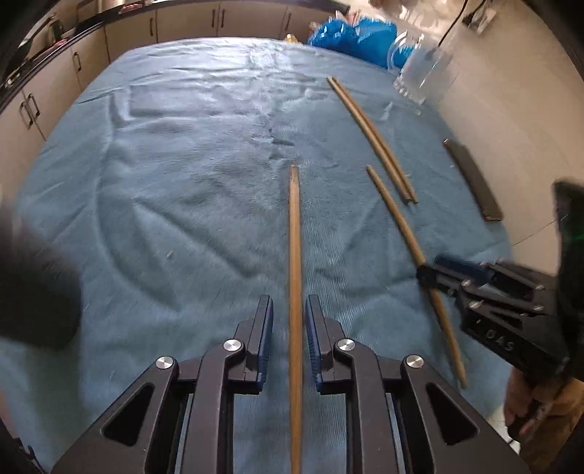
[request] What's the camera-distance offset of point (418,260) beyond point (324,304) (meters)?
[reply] 0.03 meters
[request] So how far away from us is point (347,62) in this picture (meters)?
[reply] 0.35 meters
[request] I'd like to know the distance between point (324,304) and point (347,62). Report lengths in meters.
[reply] 0.49 meters
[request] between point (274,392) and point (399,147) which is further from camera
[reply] point (399,147)
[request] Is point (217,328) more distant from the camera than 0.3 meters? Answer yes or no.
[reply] no
